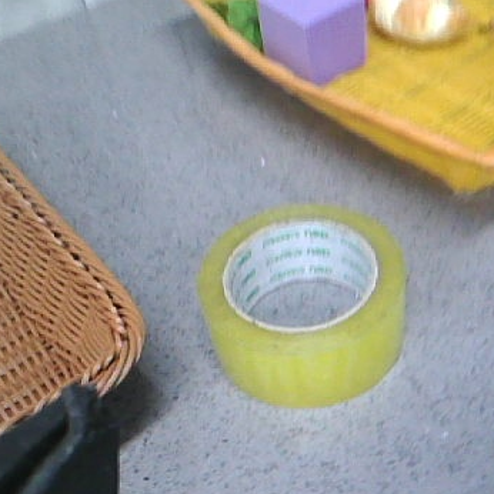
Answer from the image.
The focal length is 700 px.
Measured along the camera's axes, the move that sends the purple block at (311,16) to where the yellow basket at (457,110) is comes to 4.2 inches right, 2.6 inches down and 0.2 inches forward.
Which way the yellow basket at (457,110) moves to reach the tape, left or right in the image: left.
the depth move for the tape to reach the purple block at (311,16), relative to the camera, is farther
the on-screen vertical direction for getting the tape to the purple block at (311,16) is up
